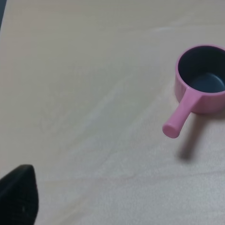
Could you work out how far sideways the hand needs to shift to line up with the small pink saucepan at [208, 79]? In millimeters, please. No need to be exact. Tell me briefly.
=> 116 millimeters right or so.
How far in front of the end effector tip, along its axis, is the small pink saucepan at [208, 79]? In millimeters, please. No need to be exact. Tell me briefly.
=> Approximately 323 millimeters.
